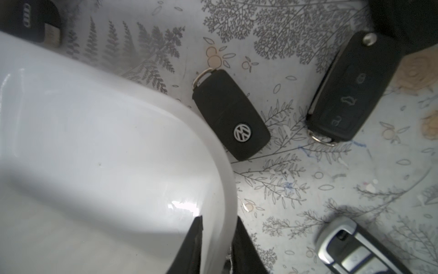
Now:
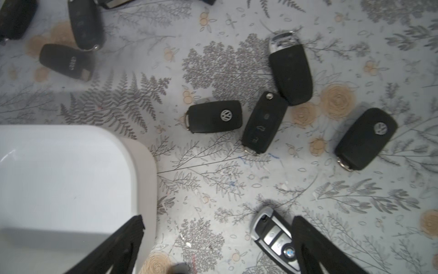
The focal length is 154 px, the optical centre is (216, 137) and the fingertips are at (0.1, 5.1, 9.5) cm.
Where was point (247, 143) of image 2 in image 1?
[318, 126]
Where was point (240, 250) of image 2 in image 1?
[299, 269]
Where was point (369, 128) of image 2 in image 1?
out of view
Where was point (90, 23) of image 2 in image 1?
out of view
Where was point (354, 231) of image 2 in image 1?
out of view
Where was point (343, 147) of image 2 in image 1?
out of view
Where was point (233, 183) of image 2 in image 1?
[289, 185]
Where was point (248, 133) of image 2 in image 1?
[324, 111]
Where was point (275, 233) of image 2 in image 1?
[360, 257]
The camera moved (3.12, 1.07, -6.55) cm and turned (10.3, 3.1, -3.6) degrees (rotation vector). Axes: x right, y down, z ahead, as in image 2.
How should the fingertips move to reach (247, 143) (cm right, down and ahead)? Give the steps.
Match in image 1: (318, 126)
Lens distortion: small
With the camera's turn undone = (318, 126) rotated by (-10.3, -3.1, 3.6) degrees = (307, 160)
Disparity in x = 307 - 247 = 60 px
Pixels from centre = 307 - 216 = 91 px
Depth = (focal length * move right - pixels from centre * move ahead) / disparity = (154 * 3.12 - 91 * (-6.55)) / 60 = (480.48 - (-596.05)) / 60 = 1076.53 / 60 = 17.9 cm
Right of the camera = (x - centre x) * depth / focal length = (247 - 216) * 17.9 / 154 = 3.6 cm
Down from the camera = (y - centre y) * depth / focal length = (143 - 137) * 17.9 / 154 = 0.7 cm
From the fingertips = (right, down, depth) - fingertips = (3.6, 0.7, 17.9) - (0.1, 5.1, 9.5) = (3.5, -4.4, 8.4) cm
Would closing now pinch that exact spot? no
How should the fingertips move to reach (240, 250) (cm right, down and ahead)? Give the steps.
Match in image 1: (299, 269)
Lens distortion: small
With the camera's turn undone = (299, 269) rotated by (-10.3, -3.1, 3.6) degrees = (293, 327)
Disparity in y = 327 - 250 = 77 px
Pixels from centre = 327 - 137 = 190 px
Depth = (focal length * move down - pixels from centre * move ahead) / disparity = (154 * 1.07 - 190 * (-6.55)) / 77 = (164.78 - (-1244.5)) / 77 = 1409.28 / 77 = 18.3 cm
Right of the camera: about 2.8 cm
Down from the camera: about 12.6 cm
From the fingertips = (right, down, depth) - fingertips = (2.8, 12.6, 18.3) - (0.1, 5.1, 9.5) = (2.7, 7.5, 8.8) cm
Would closing now pinch that exact spot? no
